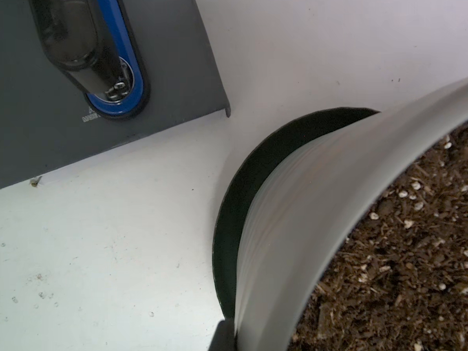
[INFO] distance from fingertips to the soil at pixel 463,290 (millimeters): 151
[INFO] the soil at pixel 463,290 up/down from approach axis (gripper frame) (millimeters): down 42
